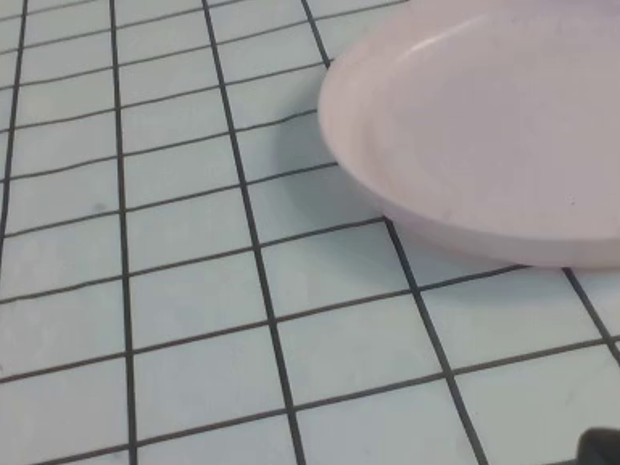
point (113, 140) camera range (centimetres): 42.8
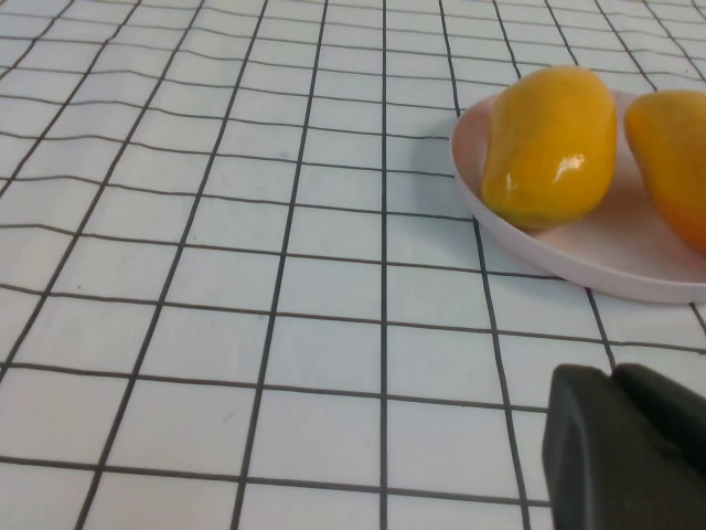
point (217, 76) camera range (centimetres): 45.3
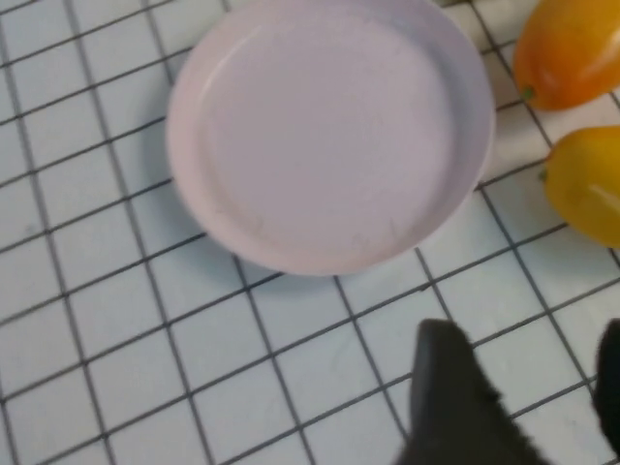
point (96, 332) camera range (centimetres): 33.6
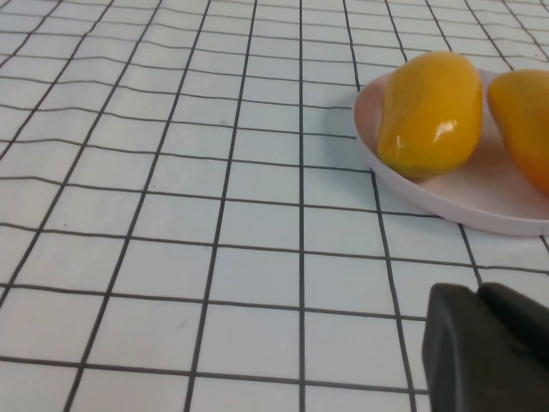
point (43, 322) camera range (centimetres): 25.0
